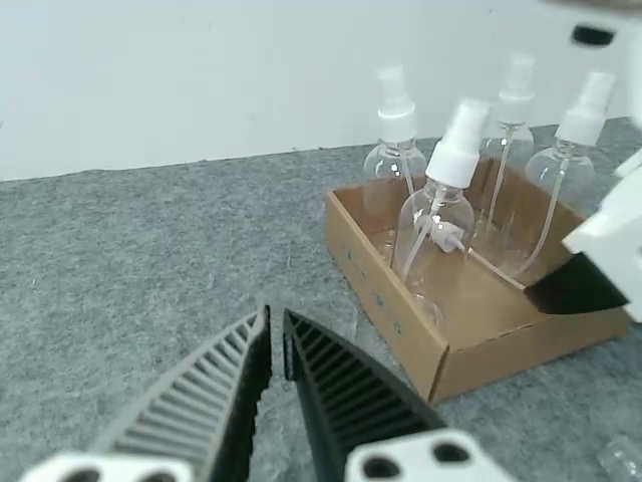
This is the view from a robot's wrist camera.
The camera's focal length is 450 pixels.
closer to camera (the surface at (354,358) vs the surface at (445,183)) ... The surface at (354,358).
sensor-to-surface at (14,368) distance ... 28.5 cm.
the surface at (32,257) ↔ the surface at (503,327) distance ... 35.9 cm.
